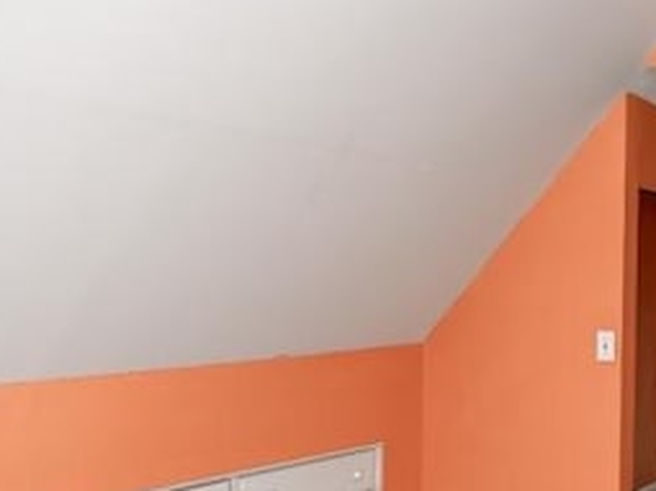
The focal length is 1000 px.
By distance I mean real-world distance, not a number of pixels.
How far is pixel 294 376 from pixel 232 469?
461 mm

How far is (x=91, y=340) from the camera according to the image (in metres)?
3.23

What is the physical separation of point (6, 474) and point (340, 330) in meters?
1.43

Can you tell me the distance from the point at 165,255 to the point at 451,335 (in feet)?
5.62

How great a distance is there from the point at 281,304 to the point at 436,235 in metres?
0.69

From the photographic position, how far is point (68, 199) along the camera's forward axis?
108 inches

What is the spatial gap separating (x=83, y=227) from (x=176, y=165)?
0.29 m

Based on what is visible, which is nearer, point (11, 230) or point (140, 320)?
point (11, 230)

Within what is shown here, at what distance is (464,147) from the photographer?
3.63 metres

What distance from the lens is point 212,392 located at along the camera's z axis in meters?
3.72

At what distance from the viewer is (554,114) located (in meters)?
3.75

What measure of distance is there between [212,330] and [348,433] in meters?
0.93

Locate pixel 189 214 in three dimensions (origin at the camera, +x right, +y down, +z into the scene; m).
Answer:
(-0.39, -0.08, 3.07)

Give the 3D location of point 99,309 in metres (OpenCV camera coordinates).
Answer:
(-0.66, 0.20, 3.15)

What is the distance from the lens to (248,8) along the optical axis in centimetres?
259

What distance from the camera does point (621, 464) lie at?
3.84 metres

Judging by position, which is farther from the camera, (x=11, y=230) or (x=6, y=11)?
(x=11, y=230)

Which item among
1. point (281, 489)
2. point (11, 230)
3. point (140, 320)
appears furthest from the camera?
point (281, 489)

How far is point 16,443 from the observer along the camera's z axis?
3.16 meters

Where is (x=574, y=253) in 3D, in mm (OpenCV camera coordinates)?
(1010, 25, 4022)

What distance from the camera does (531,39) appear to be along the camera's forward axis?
333cm

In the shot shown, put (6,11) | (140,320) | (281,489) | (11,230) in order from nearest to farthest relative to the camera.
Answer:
(6,11) < (11,230) < (140,320) < (281,489)
